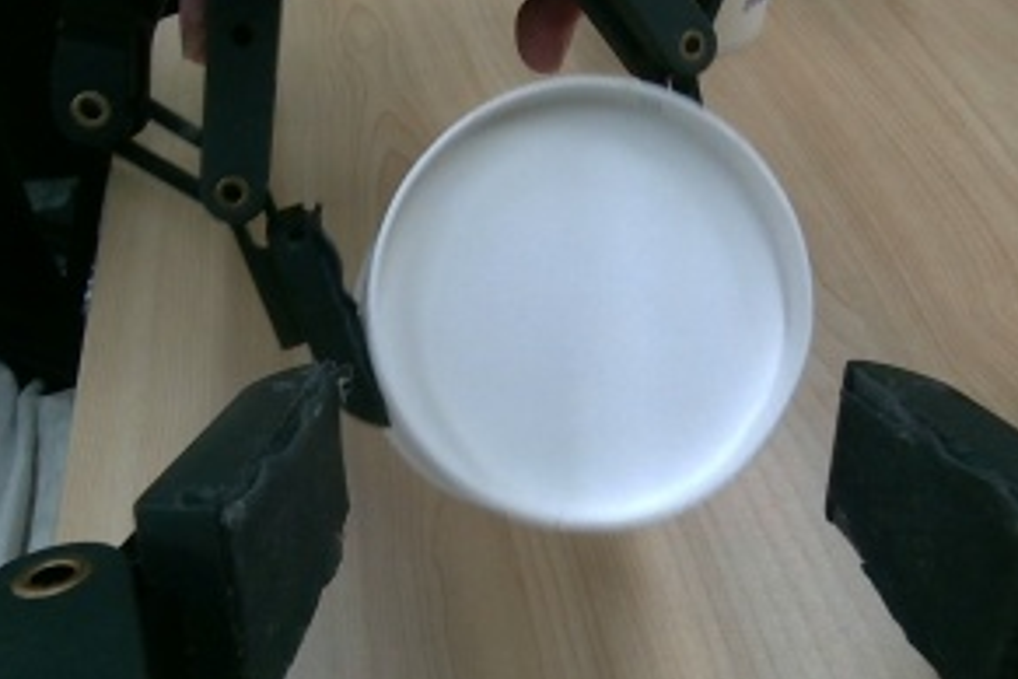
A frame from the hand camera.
Before the grasp: does the paper cup at (x=585, y=292) fit within a 110 millimeters grip aperture? (Y/N)
Y
What's the depth of the paper cup at (x=585, y=292) in this frame? Use a full sentence.
The image puts the paper cup at (x=585, y=292) at a depth of 135 millimeters.
